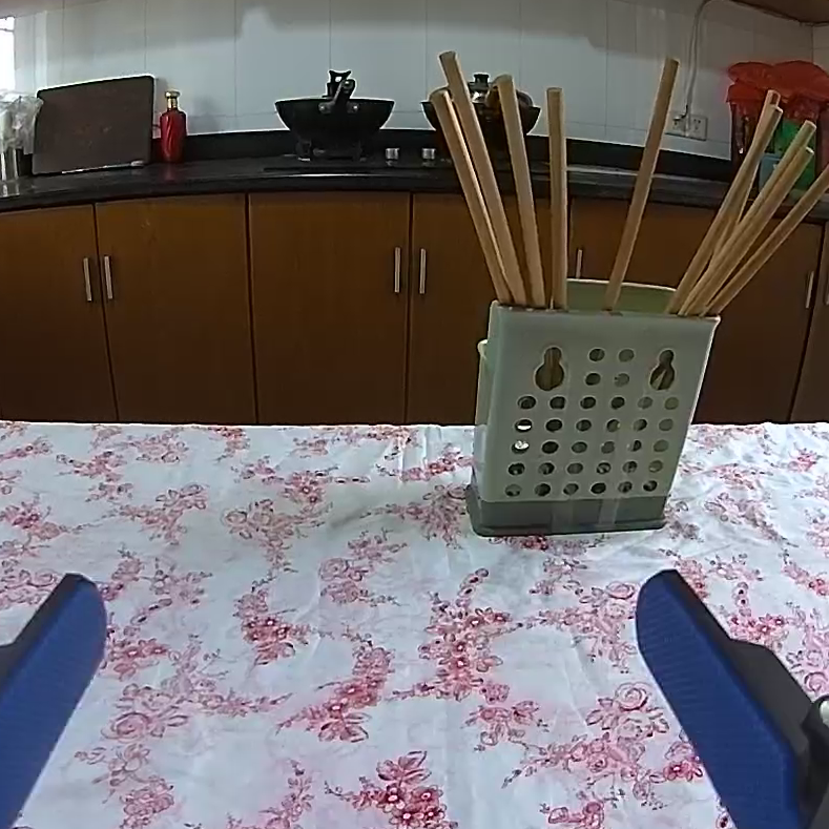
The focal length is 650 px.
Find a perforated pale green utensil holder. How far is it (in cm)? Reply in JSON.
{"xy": [584, 397], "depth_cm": 33.7}
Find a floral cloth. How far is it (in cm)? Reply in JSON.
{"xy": [374, 791], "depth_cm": 21.3}
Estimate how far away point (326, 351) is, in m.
1.529
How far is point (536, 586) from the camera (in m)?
0.329
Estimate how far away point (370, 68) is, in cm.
175.8
